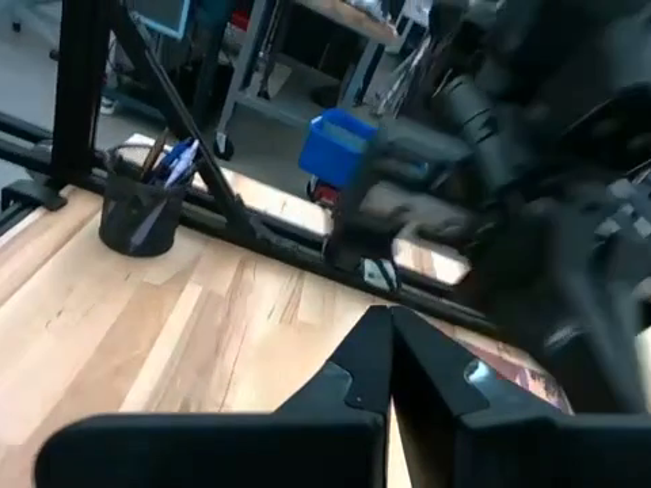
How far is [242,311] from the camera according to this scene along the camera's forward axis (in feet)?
1.632

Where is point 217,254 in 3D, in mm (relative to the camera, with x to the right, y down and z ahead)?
(-135, 13, 558)

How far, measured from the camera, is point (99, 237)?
1.650ft

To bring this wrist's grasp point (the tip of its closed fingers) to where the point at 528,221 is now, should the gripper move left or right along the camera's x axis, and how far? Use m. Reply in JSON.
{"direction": "right", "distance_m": 0.069}

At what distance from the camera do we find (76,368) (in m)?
0.375

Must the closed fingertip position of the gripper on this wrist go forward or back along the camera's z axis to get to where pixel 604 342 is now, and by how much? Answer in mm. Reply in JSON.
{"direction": "forward", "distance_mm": 34}

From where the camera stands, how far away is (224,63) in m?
2.473

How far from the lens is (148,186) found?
0.464 m

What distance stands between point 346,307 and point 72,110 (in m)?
0.392

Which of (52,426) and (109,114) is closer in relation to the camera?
(52,426)

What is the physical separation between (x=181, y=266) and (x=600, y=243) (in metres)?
0.448

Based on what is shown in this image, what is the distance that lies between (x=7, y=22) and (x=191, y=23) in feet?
5.146

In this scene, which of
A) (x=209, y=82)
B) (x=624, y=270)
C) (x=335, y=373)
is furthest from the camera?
(x=209, y=82)

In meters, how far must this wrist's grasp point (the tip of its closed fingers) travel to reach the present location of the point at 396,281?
0.523

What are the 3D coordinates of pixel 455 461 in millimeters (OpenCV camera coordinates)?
(18, 30, 60)

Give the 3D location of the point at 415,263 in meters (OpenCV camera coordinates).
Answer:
(0.149, 0.033, 0.716)

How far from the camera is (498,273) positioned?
0.186 meters

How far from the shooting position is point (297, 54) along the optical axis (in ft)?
10.275

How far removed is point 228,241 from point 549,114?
46.4 centimetres

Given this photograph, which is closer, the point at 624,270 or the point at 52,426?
the point at 624,270

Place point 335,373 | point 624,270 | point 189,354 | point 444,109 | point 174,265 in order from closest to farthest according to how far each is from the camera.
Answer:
point 335,373
point 624,270
point 444,109
point 189,354
point 174,265

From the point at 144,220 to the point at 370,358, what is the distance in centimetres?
45.9

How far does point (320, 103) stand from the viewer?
114.43 inches

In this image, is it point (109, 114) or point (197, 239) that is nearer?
point (197, 239)

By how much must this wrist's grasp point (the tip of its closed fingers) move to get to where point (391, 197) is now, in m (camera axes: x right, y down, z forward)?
(0.013, -0.039, 0.082)

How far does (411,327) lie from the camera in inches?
3.51

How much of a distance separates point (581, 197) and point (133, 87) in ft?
8.436
